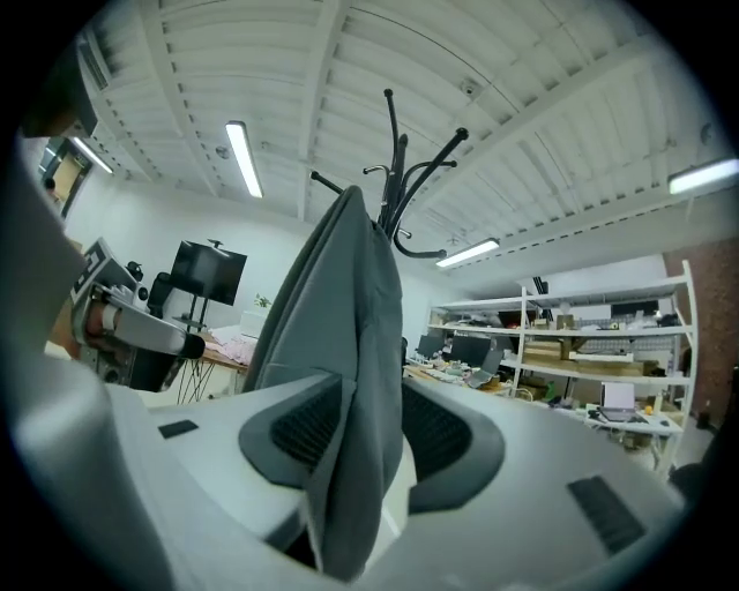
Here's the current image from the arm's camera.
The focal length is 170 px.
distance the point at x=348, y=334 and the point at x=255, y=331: Measured in 3D, the distance from the point at x=348, y=334 to the point at x=255, y=331 is 6.6 feet.
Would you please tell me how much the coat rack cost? I can't tell its price from the photo.
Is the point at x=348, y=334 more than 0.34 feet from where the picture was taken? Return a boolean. True
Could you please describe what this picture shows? It is a wide, rounded view of a workshop-like room, with grey fabric hanging by a black coat rack in the middle, a screen on a stand to the left and cluttered white shelves to the right.
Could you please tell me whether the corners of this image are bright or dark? The corners are dark, with the view fading to black around a rounded edge.
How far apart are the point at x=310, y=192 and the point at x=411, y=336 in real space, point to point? distance from the point at x=310, y=192 to the point at x=411, y=336 is roughly 10.3 feet
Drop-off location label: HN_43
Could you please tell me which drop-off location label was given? It's HN_43.
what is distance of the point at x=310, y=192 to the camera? Relative to the camera, the point at x=310, y=192 sits at a depth of 7.8 feet.
